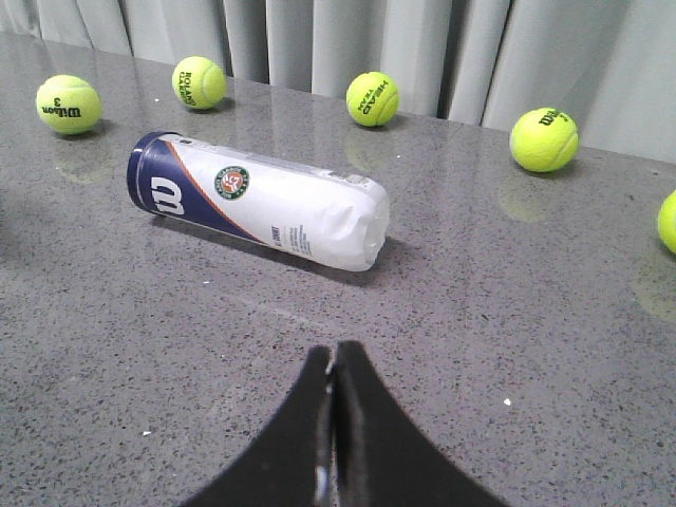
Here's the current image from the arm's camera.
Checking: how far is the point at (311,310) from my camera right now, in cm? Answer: 38.2 cm
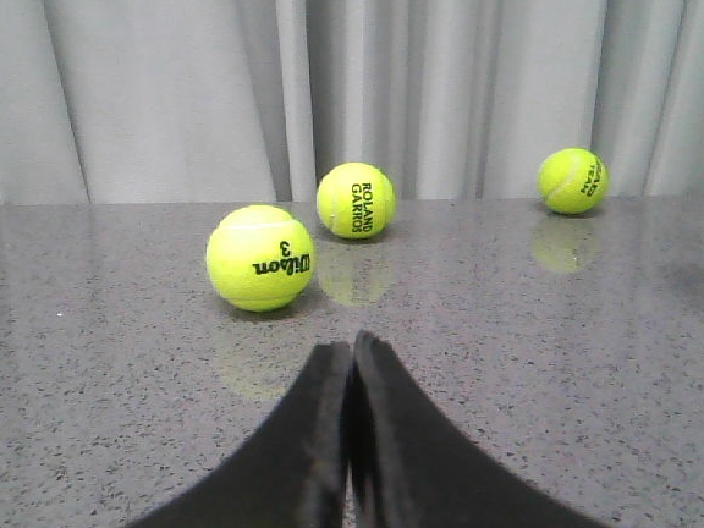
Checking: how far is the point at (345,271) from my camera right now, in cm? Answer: 45.9 cm
